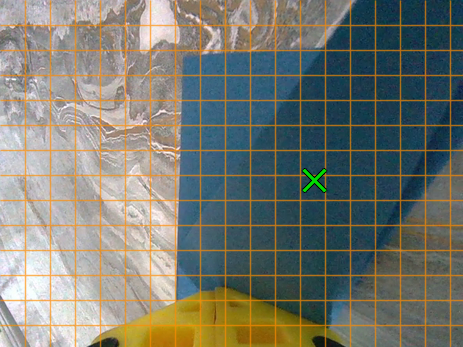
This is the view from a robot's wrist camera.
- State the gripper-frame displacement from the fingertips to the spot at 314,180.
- 2.1 centimeters right, 4.5 centimeters up and 0.9 centimeters back
